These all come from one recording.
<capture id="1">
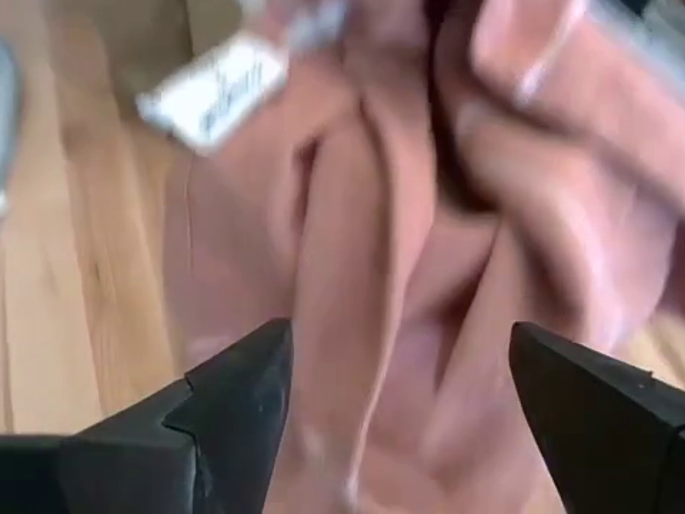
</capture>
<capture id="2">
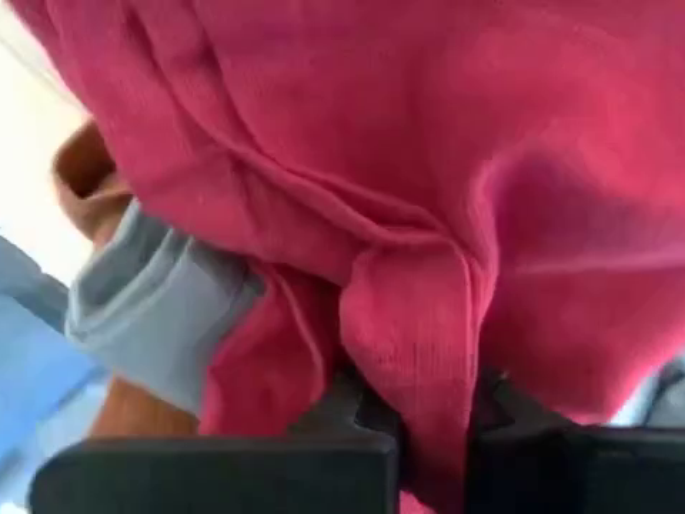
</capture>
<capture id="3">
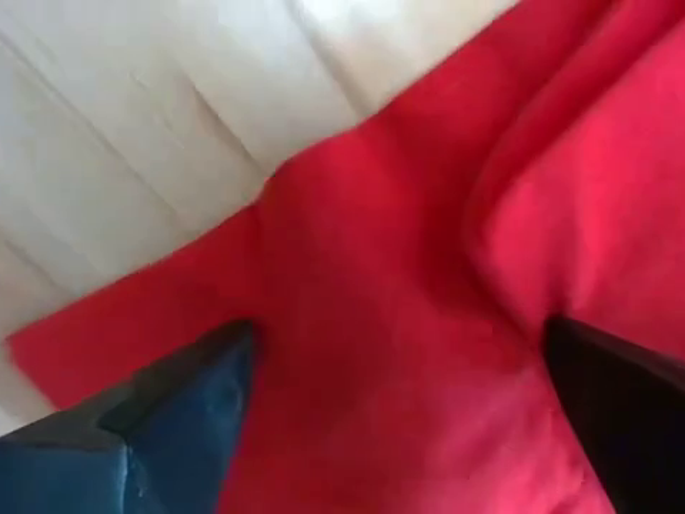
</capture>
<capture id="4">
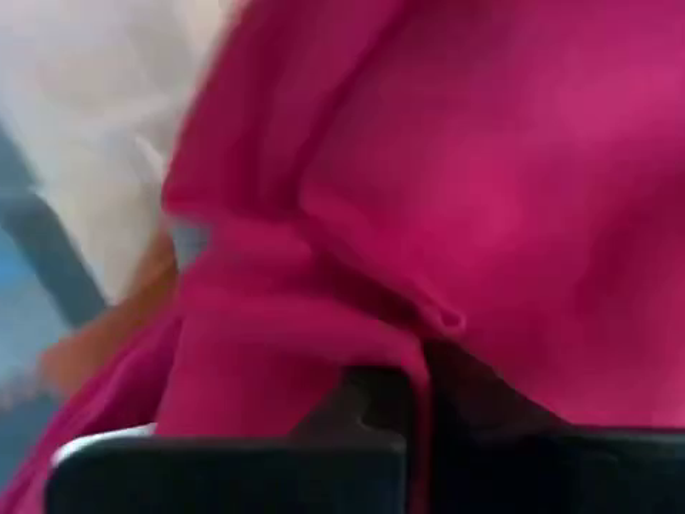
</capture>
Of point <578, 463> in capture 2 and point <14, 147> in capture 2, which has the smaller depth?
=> point <578, 463> in capture 2
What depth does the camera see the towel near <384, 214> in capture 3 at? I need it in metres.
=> 0.109 meters
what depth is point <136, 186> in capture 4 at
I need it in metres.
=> 0.207 meters
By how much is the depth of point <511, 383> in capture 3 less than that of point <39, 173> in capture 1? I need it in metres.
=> 0.226 meters
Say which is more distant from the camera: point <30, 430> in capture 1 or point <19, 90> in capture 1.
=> point <19, 90> in capture 1
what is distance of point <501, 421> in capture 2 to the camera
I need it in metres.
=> 0.061 meters
